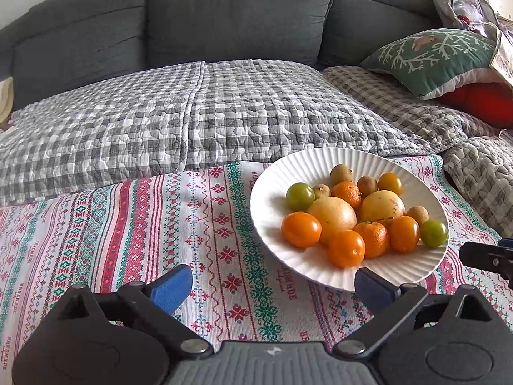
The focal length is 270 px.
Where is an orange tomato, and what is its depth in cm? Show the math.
Pixel: (300, 228)
Edge pixels: (281, 224), (320, 235)
Apparent span = √((320 - 281)² + (235 - 224)²) = 41 px
Physical span ≈ 3.5 cm
Depth = focal length · physical span / apparent span = 270 · 3.5 / 41 = 23.0 cm
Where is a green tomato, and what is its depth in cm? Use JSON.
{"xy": [433, 231], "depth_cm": 21.3}
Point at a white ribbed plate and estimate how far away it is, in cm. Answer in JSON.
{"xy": [310, 167], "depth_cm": 32.2}
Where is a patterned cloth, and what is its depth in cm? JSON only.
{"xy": [105, 237], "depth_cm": 25.6}
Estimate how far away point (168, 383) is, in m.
0.045
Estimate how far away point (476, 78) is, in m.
0.406
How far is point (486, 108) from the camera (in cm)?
43.2
